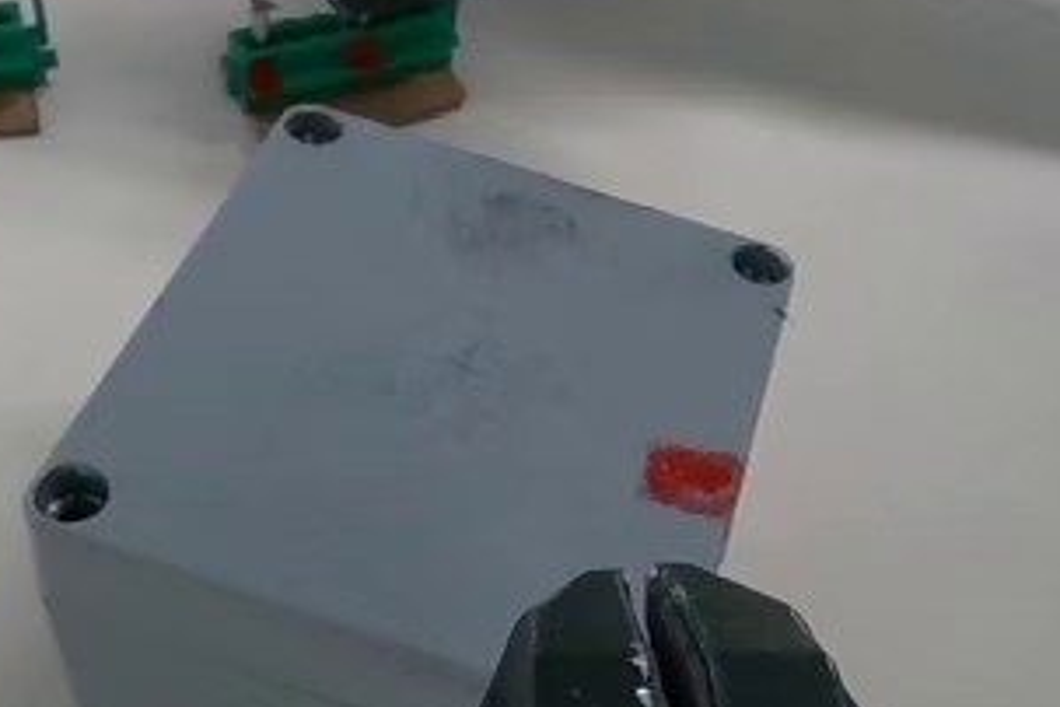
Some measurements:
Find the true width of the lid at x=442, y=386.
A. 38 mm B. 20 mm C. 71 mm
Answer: C. 71 mm
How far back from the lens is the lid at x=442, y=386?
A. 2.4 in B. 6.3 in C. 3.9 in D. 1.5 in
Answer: B. 6.3 in
